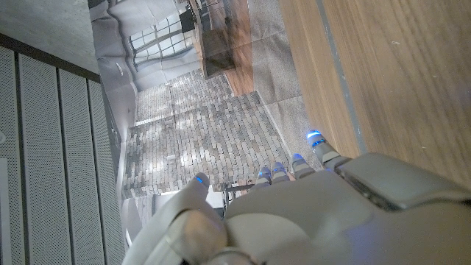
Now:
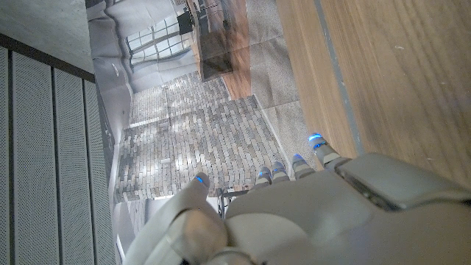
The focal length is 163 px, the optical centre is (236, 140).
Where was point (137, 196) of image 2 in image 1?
[144, 192]
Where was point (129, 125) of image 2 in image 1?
[135, 123]
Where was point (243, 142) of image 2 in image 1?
[247, 138]
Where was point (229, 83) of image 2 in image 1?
[232, 80]
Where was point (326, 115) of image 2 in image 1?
[328, 109]
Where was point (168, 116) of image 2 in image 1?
[173, 114]
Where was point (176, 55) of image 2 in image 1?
[180, 53]
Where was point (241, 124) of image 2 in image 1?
[244, 119]
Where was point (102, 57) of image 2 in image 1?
[106, 57]
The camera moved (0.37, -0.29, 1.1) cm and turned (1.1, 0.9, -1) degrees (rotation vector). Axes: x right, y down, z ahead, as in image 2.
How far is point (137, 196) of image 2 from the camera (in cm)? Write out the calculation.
Same point in image 1: (144, 192)
Lens distortion: small
Without the rotation = (144, 192) rotated by (-1.1, -0.9, 1) degrees = (139, 194)
Parallax in x = 139 - 137 = 2 px, too small to triangulate
Depth ≈ 65.7 cm
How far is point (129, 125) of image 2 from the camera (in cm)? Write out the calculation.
Same point in image 1: (135, 123)
Lens distortion: small
Without the rotation = (135, 123) rotated by (-1.1, -0.9, 1) degrees = (132, 124)
Parallax in x = 132 - 129 = 3 px, too small to triangulate
Depth ≈ 68.3 cm
